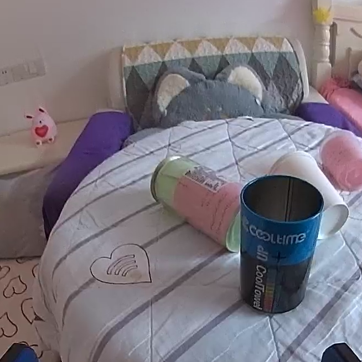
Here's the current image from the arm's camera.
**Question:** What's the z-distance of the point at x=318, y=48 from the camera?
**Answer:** Close to 130cm.

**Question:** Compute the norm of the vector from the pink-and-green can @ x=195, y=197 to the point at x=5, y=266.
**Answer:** My estimate is 90cm.

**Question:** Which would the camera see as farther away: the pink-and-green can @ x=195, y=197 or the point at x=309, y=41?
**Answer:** The point at x=309, y=41 lies farther out.

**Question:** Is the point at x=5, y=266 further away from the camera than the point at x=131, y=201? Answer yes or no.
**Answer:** yes

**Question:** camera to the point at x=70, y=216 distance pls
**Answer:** Looks like 45cm.

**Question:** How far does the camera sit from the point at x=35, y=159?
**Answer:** I'd say 125cm.

